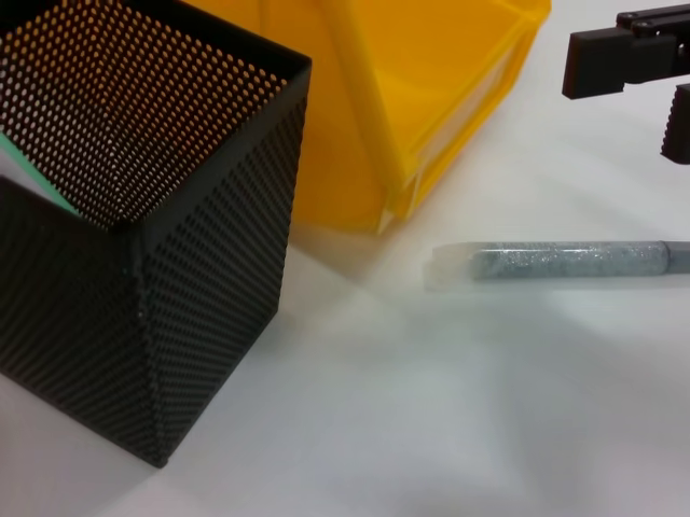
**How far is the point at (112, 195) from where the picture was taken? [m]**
0.233 metres

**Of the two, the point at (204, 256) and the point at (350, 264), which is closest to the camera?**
the point at (204, 256)

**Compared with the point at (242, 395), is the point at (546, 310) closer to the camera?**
no

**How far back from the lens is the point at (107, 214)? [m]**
0.237 metres

